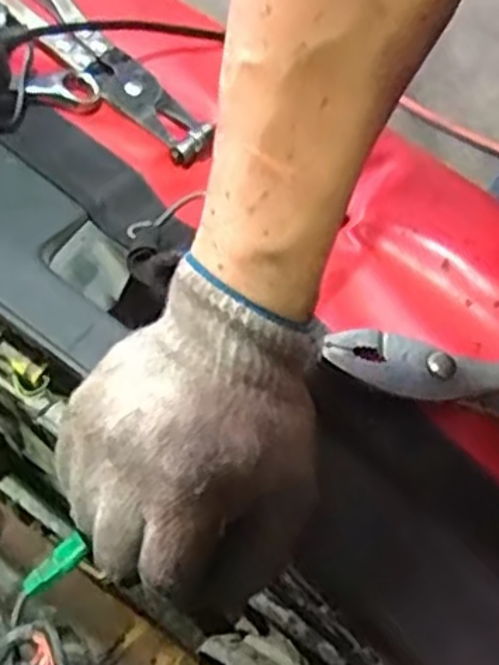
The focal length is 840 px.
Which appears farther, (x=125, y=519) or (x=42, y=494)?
(x=42, y=494)

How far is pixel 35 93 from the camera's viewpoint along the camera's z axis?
47.4 centimetres

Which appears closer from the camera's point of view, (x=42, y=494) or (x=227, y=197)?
(x=227, y=197)

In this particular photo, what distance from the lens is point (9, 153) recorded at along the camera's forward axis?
457 millimetres

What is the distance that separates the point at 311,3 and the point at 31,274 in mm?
194

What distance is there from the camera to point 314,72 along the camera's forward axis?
30.8cm

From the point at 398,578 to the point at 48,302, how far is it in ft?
0.72

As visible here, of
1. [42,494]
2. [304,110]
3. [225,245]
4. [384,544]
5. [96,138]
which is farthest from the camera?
[42,494]

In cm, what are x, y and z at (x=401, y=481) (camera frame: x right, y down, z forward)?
(7.6, 7.5, 42.5)

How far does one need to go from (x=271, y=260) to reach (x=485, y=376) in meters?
0.14

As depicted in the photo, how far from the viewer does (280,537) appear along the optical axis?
0.35 meters

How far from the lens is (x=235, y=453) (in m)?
0.33

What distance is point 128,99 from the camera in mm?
492

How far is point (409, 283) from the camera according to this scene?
1.516 feet

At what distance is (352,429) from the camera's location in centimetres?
41.8

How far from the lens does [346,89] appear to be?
31.0 cm

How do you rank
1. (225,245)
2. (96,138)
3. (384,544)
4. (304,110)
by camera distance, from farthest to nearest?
(96,138) → (384,544) → (225,245) → (304,110)

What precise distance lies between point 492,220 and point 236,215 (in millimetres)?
202

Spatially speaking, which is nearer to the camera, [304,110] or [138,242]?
[304,110]

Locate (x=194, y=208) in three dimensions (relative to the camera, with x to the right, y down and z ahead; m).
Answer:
(-0.031, -0.069, 0.475)

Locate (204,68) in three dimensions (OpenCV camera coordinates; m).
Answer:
(-0.028, -0.161, 0.527)

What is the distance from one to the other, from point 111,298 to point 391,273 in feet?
0.49

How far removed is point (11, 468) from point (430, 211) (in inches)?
16.50
